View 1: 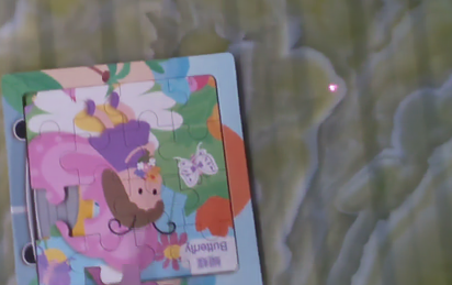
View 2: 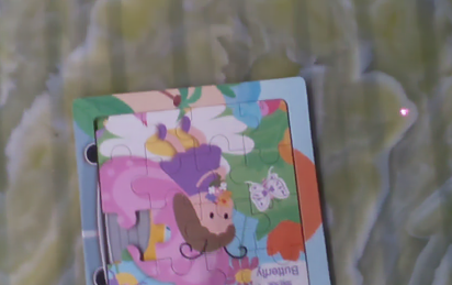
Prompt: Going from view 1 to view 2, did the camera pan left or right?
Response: Left.

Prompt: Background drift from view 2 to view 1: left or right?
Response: Left.

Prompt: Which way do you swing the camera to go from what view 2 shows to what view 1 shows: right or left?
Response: Right.

